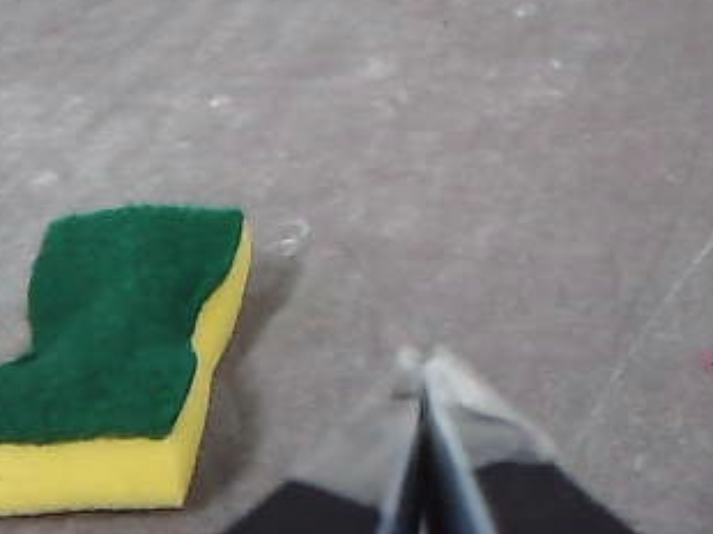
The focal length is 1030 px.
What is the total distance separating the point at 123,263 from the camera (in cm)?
32.8

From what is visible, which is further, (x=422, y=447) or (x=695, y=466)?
(x=695, y=466)

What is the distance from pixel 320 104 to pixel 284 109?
1.7cm

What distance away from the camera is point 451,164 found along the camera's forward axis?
16.25 inches

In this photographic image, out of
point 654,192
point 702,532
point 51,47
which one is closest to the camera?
point 702,532

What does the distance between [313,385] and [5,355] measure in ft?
0.36

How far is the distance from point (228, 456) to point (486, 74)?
0.779 ft

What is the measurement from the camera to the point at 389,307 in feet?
1.14

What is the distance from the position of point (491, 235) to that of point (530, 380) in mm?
75

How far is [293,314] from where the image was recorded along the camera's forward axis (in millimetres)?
353

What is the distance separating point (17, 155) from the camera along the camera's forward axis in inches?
18.76

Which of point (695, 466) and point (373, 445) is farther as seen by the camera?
point (695, 466)

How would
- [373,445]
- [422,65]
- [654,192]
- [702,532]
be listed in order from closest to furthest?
1. [373,445]
2. [702,532]
3. [654,192]
4. [422,65]

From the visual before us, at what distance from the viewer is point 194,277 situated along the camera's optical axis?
0.33 meters

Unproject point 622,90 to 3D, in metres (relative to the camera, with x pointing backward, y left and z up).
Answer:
(-0.438, -0.115, 0.076)

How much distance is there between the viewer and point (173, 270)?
0.33 meters

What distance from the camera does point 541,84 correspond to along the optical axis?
45.5cm

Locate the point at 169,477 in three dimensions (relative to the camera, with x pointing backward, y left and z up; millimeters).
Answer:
(-280, 48, -54)

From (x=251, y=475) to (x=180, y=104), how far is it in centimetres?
24.3

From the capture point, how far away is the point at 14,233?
1.388ft

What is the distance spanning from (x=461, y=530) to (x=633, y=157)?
0.32 metres

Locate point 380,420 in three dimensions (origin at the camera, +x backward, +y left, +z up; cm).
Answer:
(-11.2, -0.3, -1.6)
